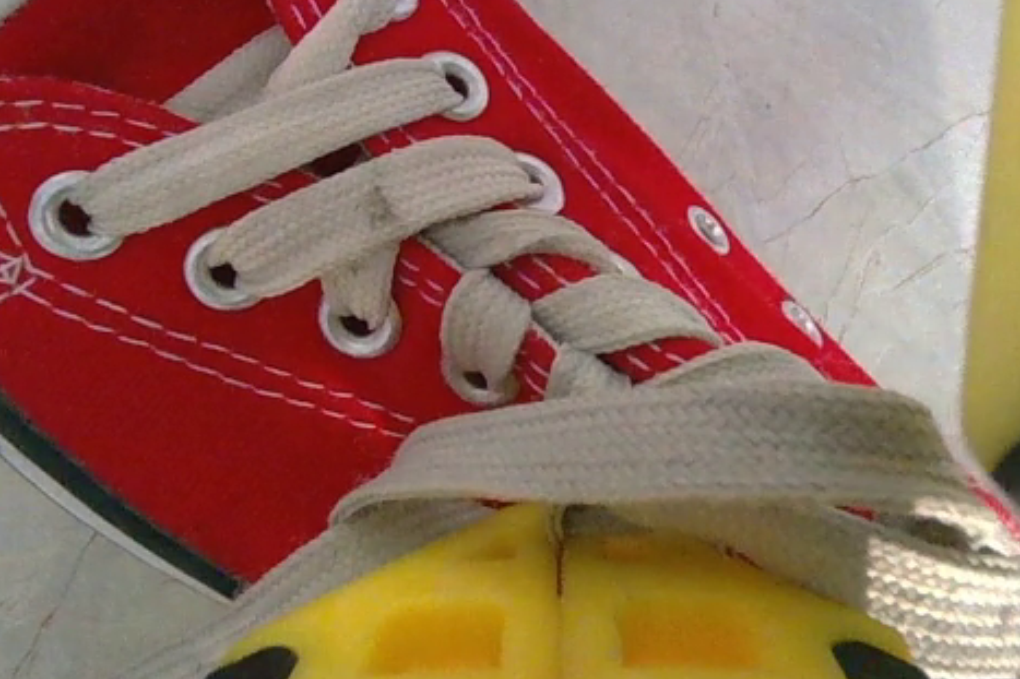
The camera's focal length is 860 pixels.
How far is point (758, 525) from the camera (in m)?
0.069
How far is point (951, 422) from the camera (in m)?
0.179
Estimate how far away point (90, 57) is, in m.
0.095
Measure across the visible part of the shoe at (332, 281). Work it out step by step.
Physical size ≈ 8.3 cm
Opposite edges: (81, 514), (571, 62)
Size in pixels = √((571 − 81)² + (514 − 62)²) = 667 px
